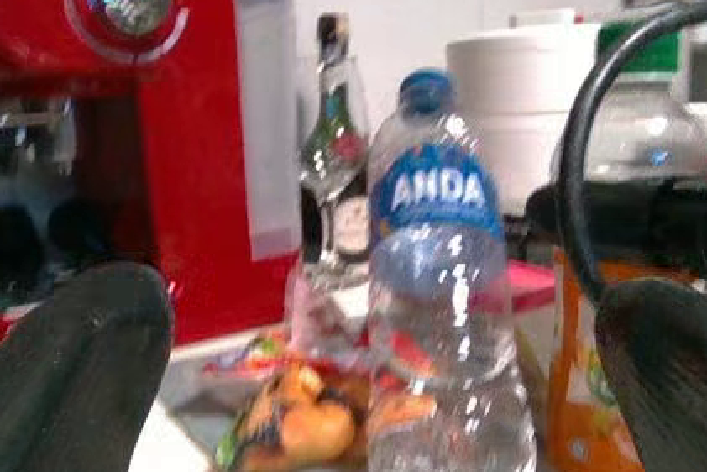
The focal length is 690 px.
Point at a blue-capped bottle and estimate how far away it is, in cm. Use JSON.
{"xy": [450, 435], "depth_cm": 23.4}
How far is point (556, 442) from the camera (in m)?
0.271
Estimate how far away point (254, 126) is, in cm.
47.7
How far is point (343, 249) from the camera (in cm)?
64.9
